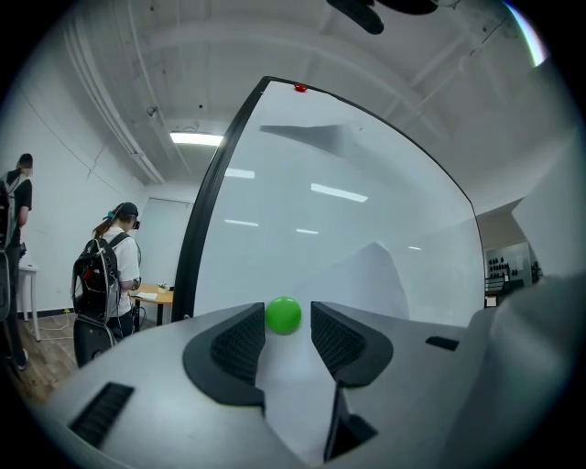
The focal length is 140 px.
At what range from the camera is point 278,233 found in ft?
0.415

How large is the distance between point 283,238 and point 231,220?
0.167 feet

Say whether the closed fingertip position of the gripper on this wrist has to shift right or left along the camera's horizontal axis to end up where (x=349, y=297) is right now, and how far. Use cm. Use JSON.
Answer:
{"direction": "right", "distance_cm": 4.9}

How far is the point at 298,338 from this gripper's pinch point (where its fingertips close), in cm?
4.0

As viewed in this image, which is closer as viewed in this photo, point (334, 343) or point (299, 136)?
point (334, 343)

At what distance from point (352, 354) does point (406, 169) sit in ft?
1.058

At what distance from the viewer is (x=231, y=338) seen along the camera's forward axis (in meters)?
0.064

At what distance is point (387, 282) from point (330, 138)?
0.212m

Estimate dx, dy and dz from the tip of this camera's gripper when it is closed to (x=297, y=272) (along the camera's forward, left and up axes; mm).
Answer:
(11, 3, 19)

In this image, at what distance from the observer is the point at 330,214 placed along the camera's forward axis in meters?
0.144

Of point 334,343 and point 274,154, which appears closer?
point 334,343

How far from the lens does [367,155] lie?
191 millimetres

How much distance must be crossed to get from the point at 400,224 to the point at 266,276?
0.192m

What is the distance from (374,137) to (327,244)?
0.250m

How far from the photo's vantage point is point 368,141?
0.672 ft

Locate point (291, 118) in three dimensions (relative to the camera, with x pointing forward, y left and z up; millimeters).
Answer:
(174, 1, 177)

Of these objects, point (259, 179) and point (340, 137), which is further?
point (340, 137)

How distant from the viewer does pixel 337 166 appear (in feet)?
0.544

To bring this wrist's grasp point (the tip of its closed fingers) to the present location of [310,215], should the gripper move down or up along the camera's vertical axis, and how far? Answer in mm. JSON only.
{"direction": "up", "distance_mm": 72}

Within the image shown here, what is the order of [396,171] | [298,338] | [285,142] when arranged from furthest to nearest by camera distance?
[396,171] > [285,142] > [298,338]

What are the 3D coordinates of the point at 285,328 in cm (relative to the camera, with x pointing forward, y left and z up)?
(10.1, 0.6, -7.7)

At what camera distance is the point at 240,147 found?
0.141m

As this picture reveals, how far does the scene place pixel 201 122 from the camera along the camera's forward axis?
1.854 metres

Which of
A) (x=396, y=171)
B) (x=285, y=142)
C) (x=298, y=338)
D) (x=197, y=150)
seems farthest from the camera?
(x=197, y=150)

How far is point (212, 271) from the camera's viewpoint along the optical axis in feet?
0.346

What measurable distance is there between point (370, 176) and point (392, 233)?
0.087 m

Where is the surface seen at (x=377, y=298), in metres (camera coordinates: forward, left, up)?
(0.132, -0.096, -0.071)
